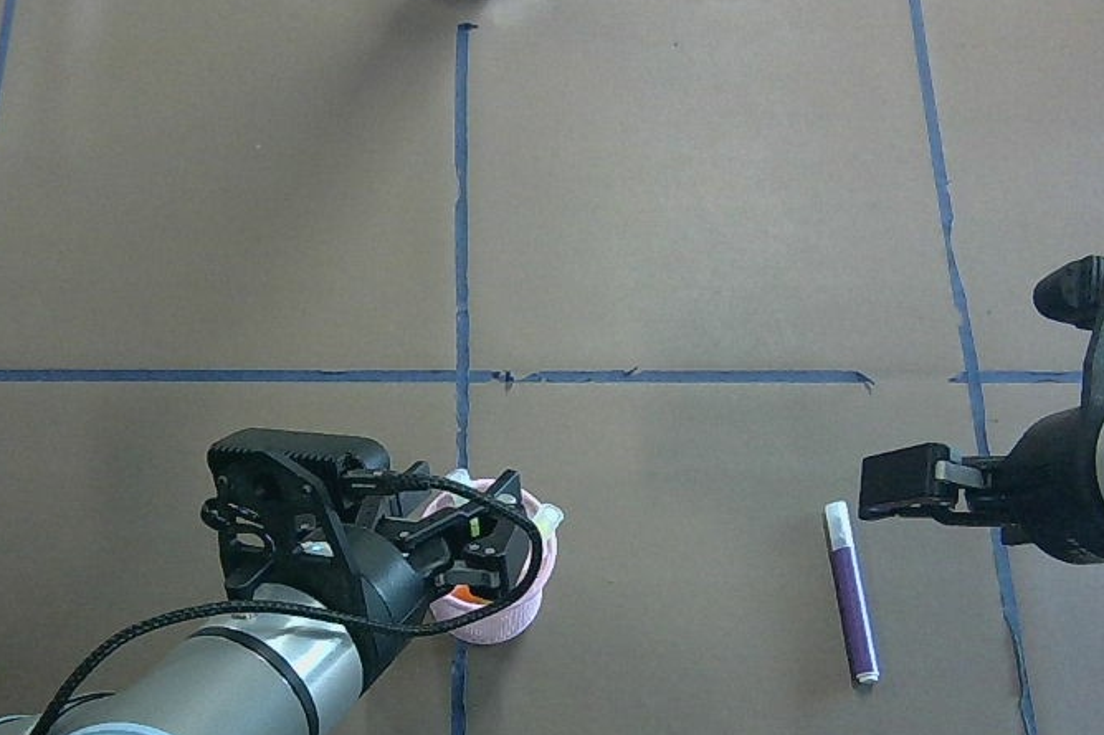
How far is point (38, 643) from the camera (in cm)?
82.2
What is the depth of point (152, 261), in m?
0.932
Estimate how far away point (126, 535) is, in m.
0.850
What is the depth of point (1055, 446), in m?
0.520
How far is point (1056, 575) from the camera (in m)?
0.846
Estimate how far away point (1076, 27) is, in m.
1.023
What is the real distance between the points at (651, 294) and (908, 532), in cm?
27.1
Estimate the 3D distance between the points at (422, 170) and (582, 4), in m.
0.225
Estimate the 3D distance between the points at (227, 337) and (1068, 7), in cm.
79.6
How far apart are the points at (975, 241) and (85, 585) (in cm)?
74.7
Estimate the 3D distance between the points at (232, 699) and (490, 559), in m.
0.161
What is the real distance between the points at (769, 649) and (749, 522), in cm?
9.7
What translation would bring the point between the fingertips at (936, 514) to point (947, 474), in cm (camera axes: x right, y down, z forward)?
-3.7, -1.9, -10.9
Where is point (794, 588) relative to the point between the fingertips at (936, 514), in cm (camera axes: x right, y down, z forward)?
-3.9, 5.4, 16.5
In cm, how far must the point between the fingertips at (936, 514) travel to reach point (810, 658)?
18.3
